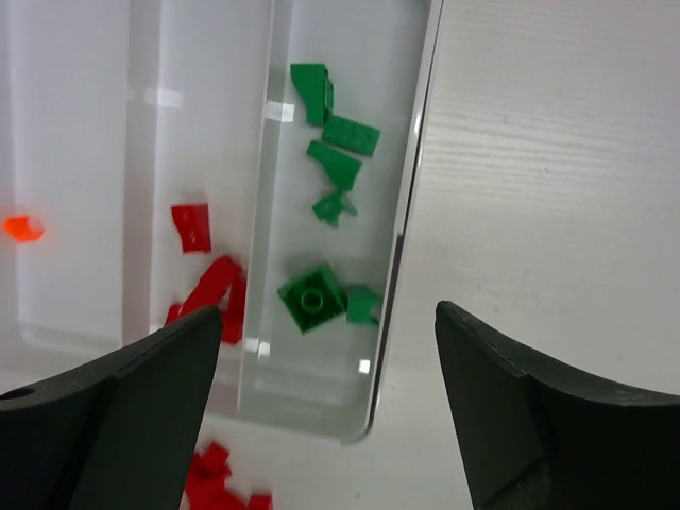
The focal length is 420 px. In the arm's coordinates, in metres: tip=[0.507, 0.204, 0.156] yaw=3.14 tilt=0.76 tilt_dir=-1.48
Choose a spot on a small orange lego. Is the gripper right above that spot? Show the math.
Small orange lego: pixel (22, 227)
Going straight down, the gripper lands at: (350, 265)
Error right in the image ≈ -0.221 m
Error up in the image ≈ 0.027 m
Image right, in the arm's axes = (cos(yaw), sin(yaw)) = (cos(3.14), sin(3.14)) = (-1.000, 0.002)
Image up, in the arm's axes = (-sin(yaw), cos(yaw)) = (-0.002, -1.000)
Move = error right · image right + error up · image up = -0.221 · (-1.000, 0.002) + 0.027 · (-0.002, -1.000) = (0.221, -0.027) m
Goal = tip + move = (0.507, 0.204) + (0.221, -0.027) = (0.728, 0.177) m
Distance to move = √(0.221² + (-0.027)²) = 0.223 m
Lined up (within 0.02 m)? 0.223 ≥ 0.02, so no
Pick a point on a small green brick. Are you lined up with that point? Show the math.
Small green brick: pixel (345, 133)
Going straight down, the gripper lands at: (350, 265)
Error right in the image ≈ -0.001 m
Error up in the image ≈ 0.078 m
Image right, in the arm's axes = (cos(yaw), sin(yaw)) = (cos(3.14), sin(3.14)) = (-1.000, 0.002)
Image up, in the arm's axes = (-sin(yaw), cos(yaw)) = (-0.002, -1.000)
Move = error right · image right + error up · image up = -0.001 · (-1.000, 0.002) + 0.078 · (-0.002, -1.000) = (0.001, -0.078) m
Goal = tip + move = (0.507, 0.204) + (0.001, -0.078) = (0.508, 0.126) m
Distance to move = √(0.001² + (-0.078)²) = 0.078 m
Lined up (within 0.02 m)? 0.078 ≥ 0.02, so no
